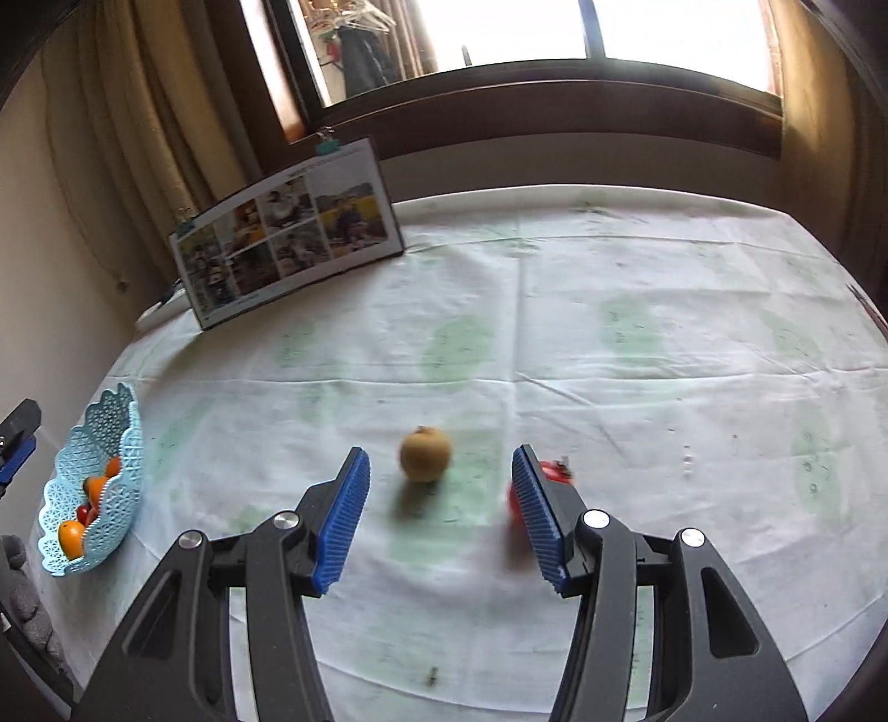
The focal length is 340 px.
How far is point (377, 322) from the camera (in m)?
0.280
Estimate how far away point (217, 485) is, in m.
0.194
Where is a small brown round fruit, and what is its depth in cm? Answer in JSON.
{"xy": [427, 450], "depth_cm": 16.0}
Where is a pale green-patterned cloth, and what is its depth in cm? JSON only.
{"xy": [682, 344], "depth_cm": 18.6}
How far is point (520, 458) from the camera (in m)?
0.107
